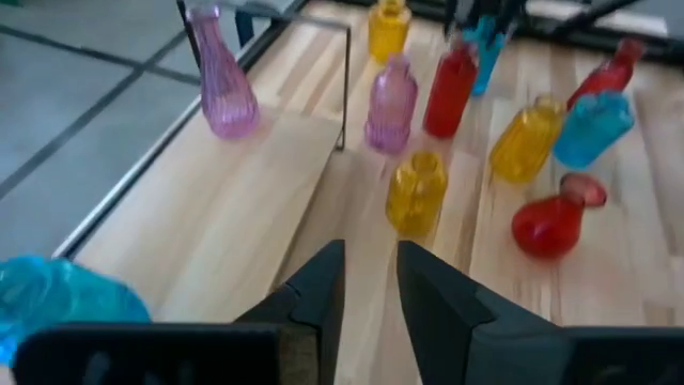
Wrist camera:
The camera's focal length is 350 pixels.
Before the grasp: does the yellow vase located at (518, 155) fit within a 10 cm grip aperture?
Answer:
yep
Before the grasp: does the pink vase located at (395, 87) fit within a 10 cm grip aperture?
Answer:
yep
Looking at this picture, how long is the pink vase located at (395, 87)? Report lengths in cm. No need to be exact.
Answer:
13
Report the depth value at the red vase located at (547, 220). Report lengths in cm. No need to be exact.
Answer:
36
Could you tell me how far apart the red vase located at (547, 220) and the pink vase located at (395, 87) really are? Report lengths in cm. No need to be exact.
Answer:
23
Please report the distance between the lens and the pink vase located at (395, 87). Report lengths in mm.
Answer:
423
